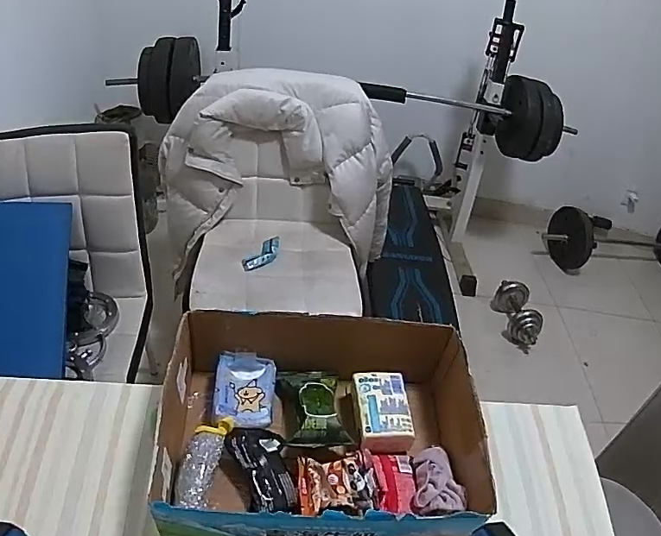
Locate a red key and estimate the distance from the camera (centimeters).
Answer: I can't tell, because I don't see any red key.
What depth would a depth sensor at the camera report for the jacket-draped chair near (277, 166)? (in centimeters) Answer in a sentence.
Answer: From the viewpoint of this photo, the jacket-draped chair near (277, 166) is 141cm away.
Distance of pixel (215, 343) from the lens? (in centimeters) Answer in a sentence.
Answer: In camera coordinates, pixel (215, 343) has a depth of 64cm.
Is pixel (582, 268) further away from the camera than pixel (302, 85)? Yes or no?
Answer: yes
